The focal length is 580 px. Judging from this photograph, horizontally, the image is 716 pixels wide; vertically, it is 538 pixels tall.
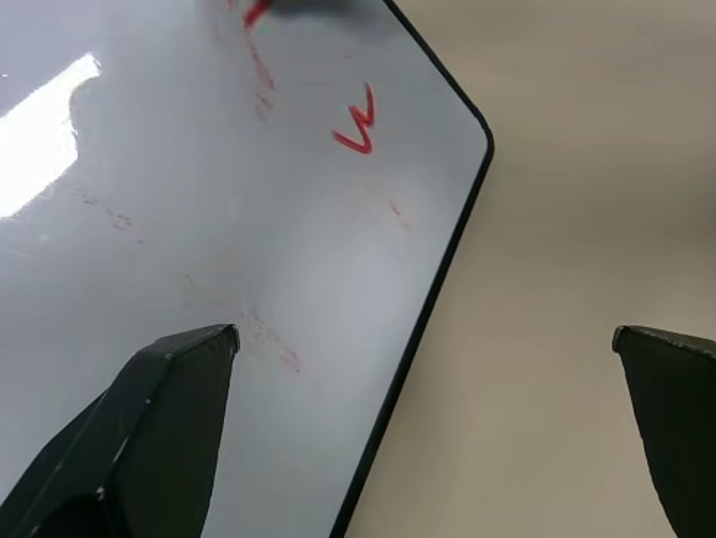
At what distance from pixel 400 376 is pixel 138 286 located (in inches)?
3.42

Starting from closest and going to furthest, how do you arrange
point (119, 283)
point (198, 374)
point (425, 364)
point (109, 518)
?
point (109, 518) → point (198, 374) → point (119, 283) → point (425, 364)

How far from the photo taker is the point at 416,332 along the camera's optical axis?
19.6cm

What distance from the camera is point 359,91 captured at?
0.204m

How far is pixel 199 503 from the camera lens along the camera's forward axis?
0.084 m

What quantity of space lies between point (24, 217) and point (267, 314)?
6.1cm

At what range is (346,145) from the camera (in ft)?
0.637

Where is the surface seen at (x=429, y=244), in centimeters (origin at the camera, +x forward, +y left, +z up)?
(21.1, -2.6, 0.9)

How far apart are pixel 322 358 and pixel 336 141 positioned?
0.072m

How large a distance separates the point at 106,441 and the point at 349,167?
0.142m

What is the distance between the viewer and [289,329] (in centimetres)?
16.1

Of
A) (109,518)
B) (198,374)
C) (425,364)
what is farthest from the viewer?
(425,364)

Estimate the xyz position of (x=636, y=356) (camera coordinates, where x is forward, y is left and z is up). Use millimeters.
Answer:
(95, -47, -15)

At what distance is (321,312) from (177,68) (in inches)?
3.02

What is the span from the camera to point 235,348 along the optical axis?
0.109 meters

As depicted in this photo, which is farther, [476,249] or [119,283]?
[476,249]

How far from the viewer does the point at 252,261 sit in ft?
0.521

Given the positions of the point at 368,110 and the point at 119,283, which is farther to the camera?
the point at 368,110

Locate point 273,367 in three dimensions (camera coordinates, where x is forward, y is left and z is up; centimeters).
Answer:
(15.4, 2.2, -2.6)

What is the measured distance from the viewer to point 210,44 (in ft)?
0.537

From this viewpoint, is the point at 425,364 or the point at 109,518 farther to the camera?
the point at 425,364

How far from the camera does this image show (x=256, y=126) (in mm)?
170

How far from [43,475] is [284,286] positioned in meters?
0.105
